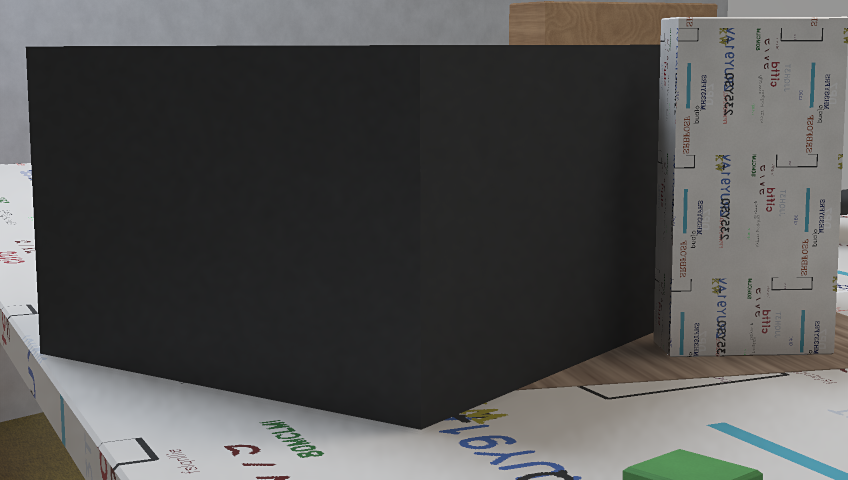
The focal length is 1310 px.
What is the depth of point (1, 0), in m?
3.132
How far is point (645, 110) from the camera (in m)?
0.746
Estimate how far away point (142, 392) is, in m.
0.650
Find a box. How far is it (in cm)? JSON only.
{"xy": [749, 185], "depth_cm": 70.5}
